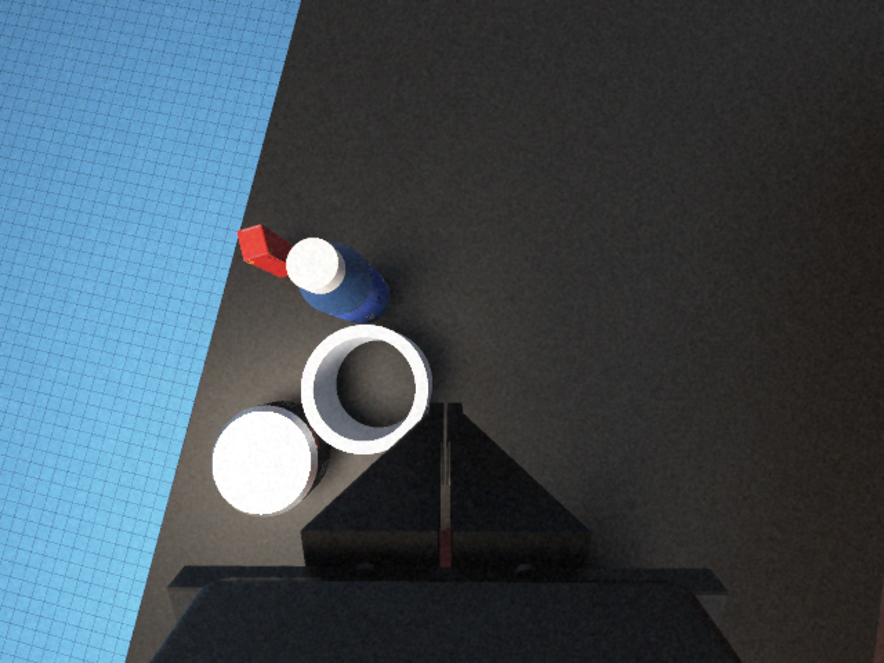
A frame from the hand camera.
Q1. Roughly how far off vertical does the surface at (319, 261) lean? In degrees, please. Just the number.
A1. 90

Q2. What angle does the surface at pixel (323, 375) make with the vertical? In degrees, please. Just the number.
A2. 0

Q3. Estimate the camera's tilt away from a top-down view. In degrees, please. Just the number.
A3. 5

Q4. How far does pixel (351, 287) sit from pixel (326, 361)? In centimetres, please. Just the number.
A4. 8

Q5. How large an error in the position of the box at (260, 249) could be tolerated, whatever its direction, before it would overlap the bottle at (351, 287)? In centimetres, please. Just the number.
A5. 4

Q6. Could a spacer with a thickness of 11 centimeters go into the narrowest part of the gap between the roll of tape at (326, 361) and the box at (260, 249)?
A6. nope

